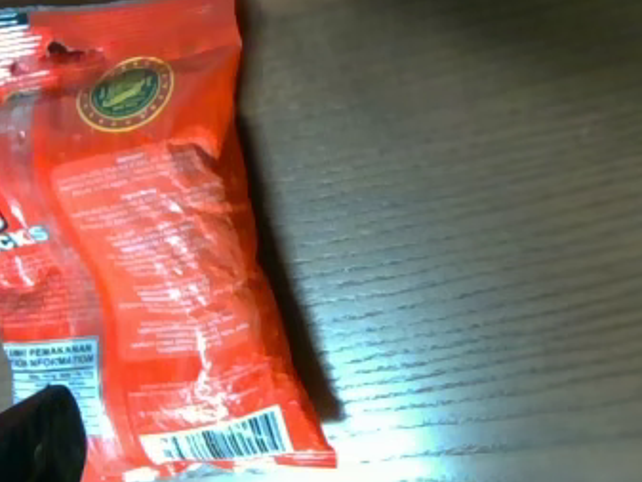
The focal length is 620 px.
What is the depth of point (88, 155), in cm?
17.5
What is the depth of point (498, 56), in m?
0.200
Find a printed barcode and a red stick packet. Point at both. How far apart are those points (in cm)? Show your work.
Printed barcode: pixel (246, 437), depth ≈ 19.2 cm
Red stick packet: pixel (61, 103), depth ≈ 18.2 cm
Difference across the image ≈ 11.5 cm
Depth difference = 19.2 − 18.2 = 1.0 cm
Straight-line distance = √(difference across the image² + depth difference²) = √(11.5² + 1.0²) = 11.5 cm
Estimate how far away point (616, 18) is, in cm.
19.7
